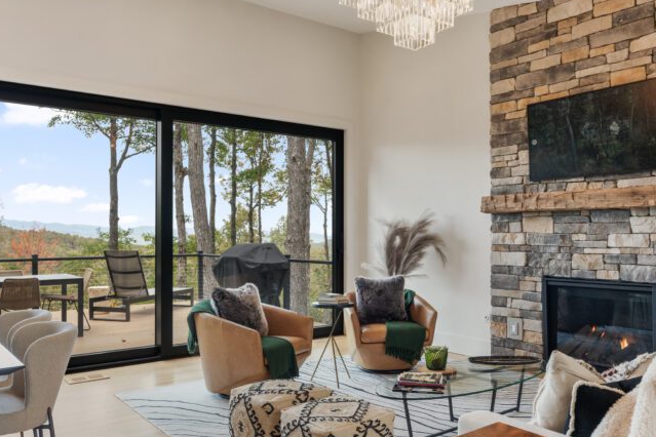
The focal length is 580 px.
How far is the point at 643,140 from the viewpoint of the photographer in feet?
14.4

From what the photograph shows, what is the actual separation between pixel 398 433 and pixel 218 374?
1.33 m

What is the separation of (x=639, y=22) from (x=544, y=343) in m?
2.69

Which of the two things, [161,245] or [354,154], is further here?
[354,154]

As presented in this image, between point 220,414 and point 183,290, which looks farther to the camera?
point 183,290

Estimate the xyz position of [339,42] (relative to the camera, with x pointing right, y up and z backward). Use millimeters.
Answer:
(129, 1962, -6526)

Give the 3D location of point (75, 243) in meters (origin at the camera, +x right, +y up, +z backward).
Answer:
(-2.24, -0.23, -5.20)

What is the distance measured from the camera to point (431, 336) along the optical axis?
4.84m

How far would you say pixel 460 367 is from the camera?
347 centimetres

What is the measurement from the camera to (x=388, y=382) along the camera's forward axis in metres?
4.47

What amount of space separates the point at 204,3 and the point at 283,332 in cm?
315

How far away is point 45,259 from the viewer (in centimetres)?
511

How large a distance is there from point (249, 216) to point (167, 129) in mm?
1165

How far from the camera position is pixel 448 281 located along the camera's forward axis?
18.9 feet

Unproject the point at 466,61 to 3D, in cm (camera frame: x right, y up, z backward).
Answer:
(135, 153, -565)

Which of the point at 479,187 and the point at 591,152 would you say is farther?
the point at 479,187

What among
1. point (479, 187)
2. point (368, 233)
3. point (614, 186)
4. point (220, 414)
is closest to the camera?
point (220, 414)

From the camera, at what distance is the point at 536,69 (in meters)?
5.09

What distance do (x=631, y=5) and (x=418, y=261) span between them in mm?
2825

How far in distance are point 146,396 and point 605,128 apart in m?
4.04

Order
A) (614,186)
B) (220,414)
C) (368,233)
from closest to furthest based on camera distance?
(220,414) < (614,186) < (368,233)

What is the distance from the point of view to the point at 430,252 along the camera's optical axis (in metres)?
5.88

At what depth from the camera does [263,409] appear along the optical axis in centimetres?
289
